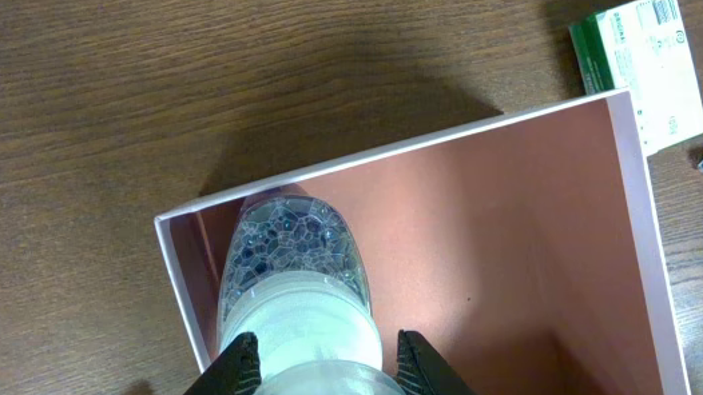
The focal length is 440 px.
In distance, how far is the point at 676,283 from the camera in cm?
29.9

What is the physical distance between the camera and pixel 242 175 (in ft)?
0.796

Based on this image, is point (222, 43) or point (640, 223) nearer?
point (640, 223)

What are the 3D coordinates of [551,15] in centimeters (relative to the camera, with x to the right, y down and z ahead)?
(12.2, -11.2, 27.0)

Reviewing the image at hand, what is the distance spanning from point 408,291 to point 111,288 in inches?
6.67

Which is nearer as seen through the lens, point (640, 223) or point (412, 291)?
point (640, 223)

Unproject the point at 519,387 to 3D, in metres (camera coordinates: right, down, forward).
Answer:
(0.108, 0.123, 0.280)

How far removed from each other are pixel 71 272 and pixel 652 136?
33.6 cm

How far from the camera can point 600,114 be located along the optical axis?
0.643 feet

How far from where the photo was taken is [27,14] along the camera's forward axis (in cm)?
21.6

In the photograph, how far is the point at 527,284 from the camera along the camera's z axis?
0.907 ft

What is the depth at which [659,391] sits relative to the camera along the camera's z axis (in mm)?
205

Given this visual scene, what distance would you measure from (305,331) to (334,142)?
0.161 metres

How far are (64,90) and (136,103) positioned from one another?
0.121 feet

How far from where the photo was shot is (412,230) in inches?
10.28

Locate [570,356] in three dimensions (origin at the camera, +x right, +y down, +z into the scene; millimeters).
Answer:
(135, 99, 272)

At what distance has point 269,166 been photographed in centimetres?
24.5

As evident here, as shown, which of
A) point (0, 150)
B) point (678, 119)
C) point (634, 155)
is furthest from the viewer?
point (678, 119)

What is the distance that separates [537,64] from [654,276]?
0.141 m

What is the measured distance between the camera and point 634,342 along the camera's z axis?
213 millimetres

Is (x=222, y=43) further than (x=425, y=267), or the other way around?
(x=425, y=267)

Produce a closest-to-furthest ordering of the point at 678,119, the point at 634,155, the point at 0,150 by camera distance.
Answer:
the point at 634,155 → the point at 0,150 → the point at 678,119

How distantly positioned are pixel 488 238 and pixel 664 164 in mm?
132
